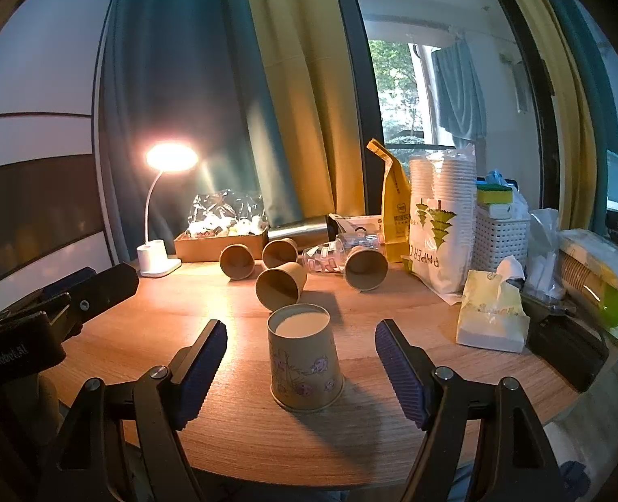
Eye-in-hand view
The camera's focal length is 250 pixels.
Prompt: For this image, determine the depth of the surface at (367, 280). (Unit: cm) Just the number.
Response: 40.9

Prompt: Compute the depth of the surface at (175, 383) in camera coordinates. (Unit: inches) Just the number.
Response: 2.7

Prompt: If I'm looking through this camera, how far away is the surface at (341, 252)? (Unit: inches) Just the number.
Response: 18.4

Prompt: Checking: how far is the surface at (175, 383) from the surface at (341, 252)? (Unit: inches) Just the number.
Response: 16.4

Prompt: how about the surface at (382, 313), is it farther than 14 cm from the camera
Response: Yep.

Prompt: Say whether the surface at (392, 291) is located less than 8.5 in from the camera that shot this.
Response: Nope.

